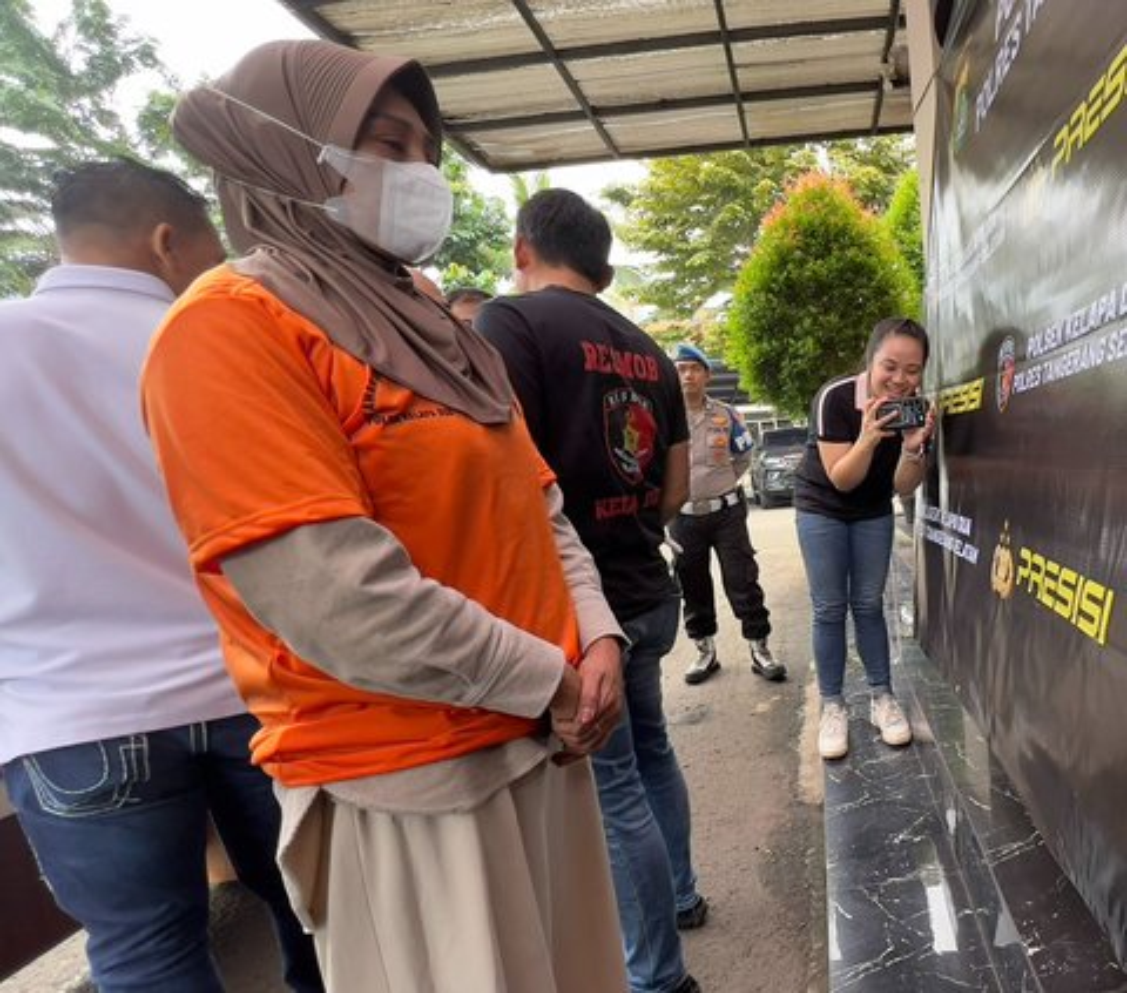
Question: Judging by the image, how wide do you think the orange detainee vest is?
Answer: 1.4 ft.

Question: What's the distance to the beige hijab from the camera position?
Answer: 4.6 ft.

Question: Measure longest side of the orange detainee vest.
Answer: 2.2 ft.

